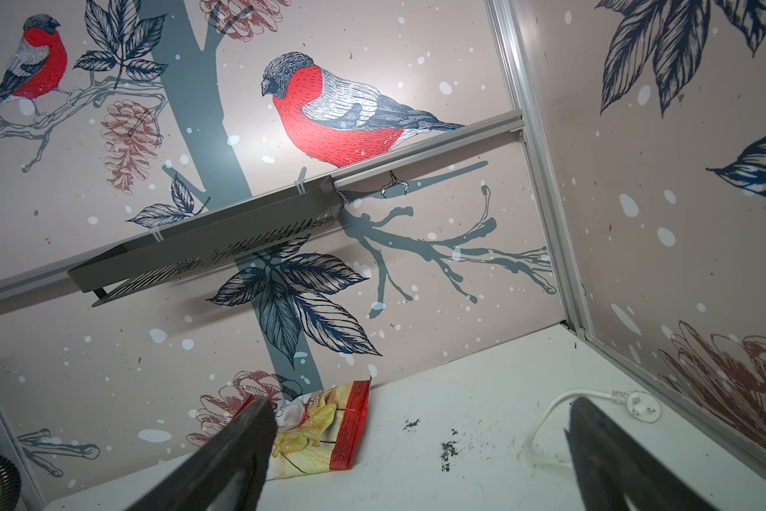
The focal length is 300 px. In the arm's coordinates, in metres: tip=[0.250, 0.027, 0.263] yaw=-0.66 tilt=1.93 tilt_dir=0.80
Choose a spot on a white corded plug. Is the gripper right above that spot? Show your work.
White corded plug: at (641, 403)
Going straight down, the gripper lands: below the image
Offset right in the image ≈ 0.216 m
Offset up in the image ≈ 0.251 m
Image right, in the arm's axes = (cos(yaw), sin(yaw)) = (cos(-0.66), sin(-0.66)) = (0.790, -0.613)
Image up, in the arm's axes = (-sin(yaw), cos(yaw)) = (0.613, 0.790)
Move = offset right × image right + offset up × image up = 0.216 × (0.790, -0.613) + 0.251 × (0.613, 0.790) = (0.325, 0.066) m
Target = tip + move = (0.250, 0.027) + (0.325, 0.066) = (0.575, 0.093) m
Distance to move = √(0.325² + 0.066²) = 0.332 m
Lined up (within 0.02 m)? 0.332 ≥ 0.02, so no
